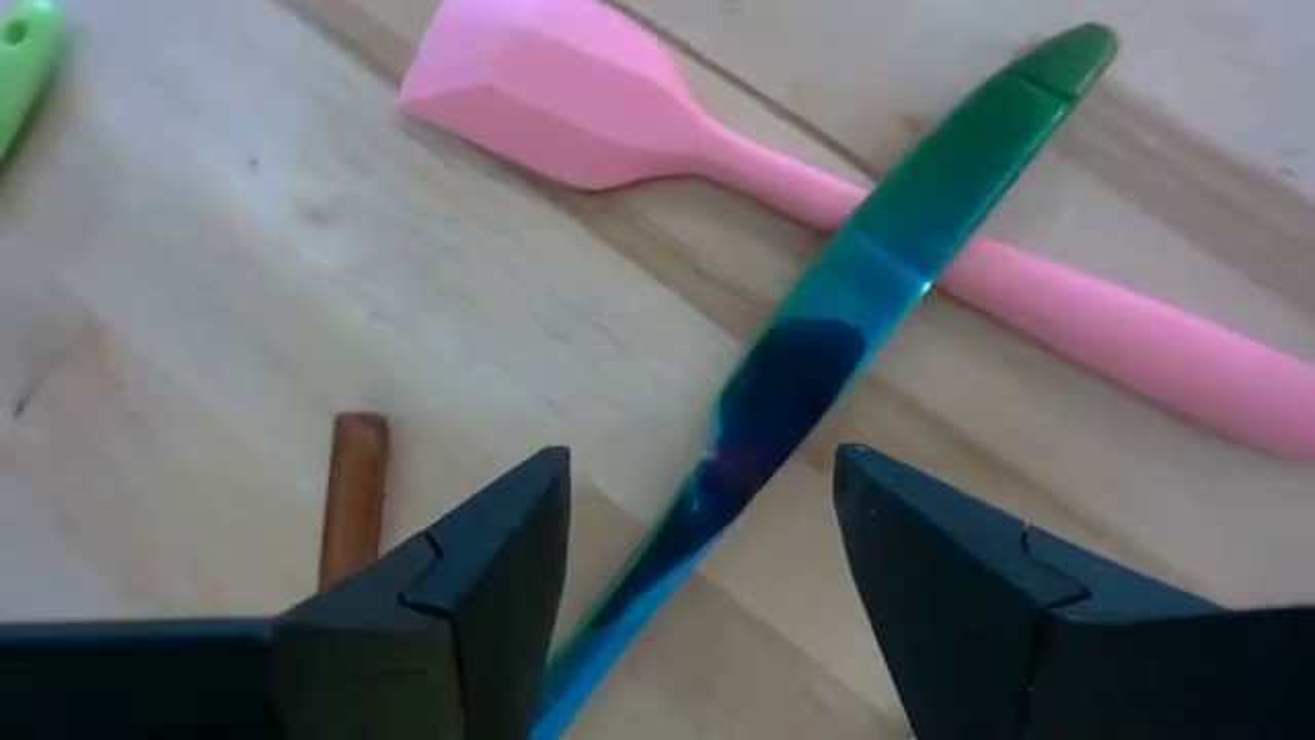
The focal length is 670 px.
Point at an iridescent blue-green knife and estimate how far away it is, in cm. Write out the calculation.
Position in the image: (863, 309)
Endpoints: (761, 335), (837, 397)
Size in pixels = √((837 − 761)² + (397 − 335)²) = 98 px
Real size ≈ 1.9 cm
Depth = focal length × real size / size in pixels = 670 × 1.9 / 98 = 13.0 cm
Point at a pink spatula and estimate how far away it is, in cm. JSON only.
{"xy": [615, 93], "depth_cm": 14.4}
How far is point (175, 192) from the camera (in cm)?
16.2
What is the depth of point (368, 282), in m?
0.15
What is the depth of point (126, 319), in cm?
16.2
